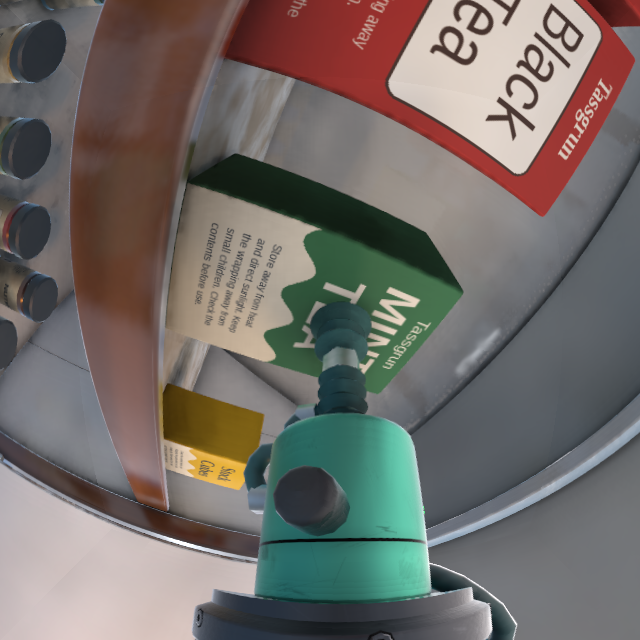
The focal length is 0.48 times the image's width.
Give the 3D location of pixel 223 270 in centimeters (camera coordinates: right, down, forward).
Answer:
(-3.5, -1.8, 10.9)

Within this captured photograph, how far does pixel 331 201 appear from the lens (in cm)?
12.6

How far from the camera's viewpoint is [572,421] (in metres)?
0.158

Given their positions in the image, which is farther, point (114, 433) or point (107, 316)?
point (114, 433)

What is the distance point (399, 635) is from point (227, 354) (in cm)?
41.7

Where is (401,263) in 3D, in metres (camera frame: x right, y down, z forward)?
(0.029, -0.020, 0.106)

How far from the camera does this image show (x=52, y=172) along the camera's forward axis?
230 mm

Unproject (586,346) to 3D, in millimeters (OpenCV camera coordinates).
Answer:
(191, 19, 163)

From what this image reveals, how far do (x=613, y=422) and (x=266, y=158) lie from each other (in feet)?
1.153

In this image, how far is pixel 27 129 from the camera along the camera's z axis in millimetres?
110

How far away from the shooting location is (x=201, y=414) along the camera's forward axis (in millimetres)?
181

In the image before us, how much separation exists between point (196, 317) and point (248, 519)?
25.1 cm

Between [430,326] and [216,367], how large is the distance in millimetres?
333

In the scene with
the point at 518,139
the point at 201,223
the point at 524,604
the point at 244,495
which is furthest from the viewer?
the point at 244,495

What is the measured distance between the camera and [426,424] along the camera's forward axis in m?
0.315

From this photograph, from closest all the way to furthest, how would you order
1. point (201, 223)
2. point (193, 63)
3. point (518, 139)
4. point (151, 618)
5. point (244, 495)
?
1. point (193, 63)
2. point (518, 139)
3. point (201, 223)
4. point (151, 618)
5. point (244, 495)

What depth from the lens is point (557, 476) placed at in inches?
5.20

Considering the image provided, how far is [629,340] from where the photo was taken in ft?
0.425

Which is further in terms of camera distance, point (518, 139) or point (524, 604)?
point (524, 604)

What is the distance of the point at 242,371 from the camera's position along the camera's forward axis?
0.408 metres

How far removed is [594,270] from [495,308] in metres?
0.096

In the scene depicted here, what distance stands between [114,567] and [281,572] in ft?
0.845

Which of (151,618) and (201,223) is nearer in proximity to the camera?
(201,223)
